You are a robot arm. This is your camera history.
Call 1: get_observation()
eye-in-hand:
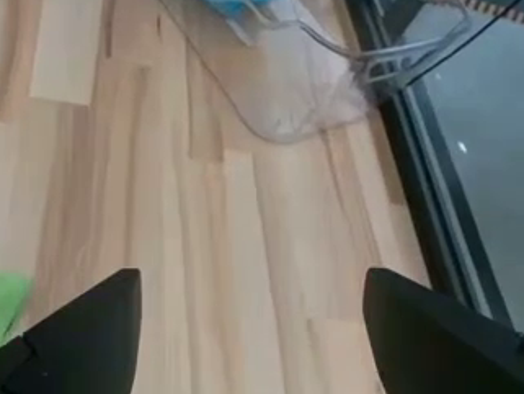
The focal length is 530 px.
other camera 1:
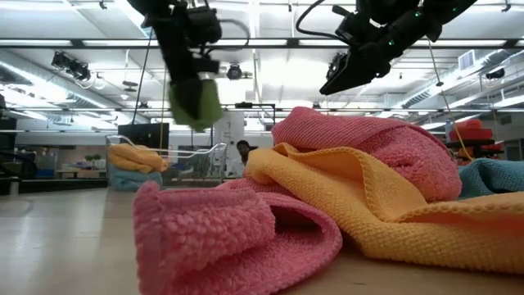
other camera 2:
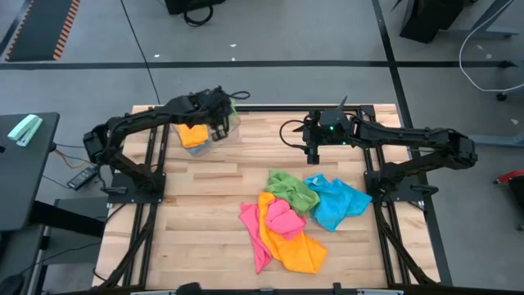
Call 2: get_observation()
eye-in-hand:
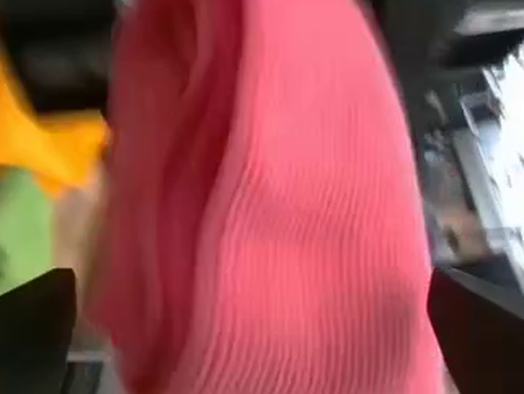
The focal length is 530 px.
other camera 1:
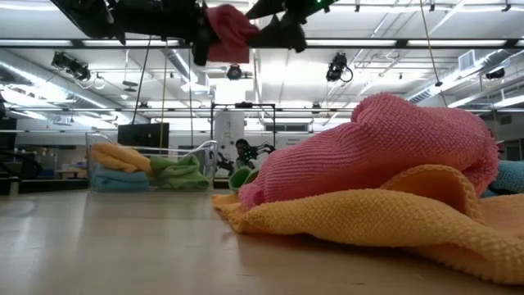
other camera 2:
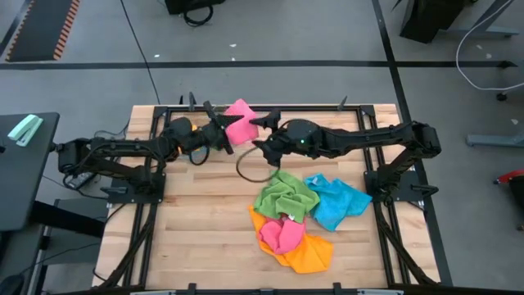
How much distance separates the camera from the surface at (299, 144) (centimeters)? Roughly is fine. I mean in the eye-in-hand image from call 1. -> It's about 42cm away.
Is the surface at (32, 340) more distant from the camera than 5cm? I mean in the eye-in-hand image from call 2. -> Yes.
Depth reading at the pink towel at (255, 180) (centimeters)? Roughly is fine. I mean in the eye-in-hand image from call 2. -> Approximately 10cm.
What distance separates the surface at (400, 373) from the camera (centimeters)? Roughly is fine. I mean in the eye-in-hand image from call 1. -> It's about 9cm away.
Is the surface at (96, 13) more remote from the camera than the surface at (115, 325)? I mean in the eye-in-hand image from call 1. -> Yes.
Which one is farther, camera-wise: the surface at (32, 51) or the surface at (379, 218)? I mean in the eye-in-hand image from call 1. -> The surface at (379, 218), by depth.
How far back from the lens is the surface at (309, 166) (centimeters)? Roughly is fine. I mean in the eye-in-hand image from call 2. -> Roughly 10cm from the viewpoint.
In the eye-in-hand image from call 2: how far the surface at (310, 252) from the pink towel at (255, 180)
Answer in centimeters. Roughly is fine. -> I'd say 2cm.
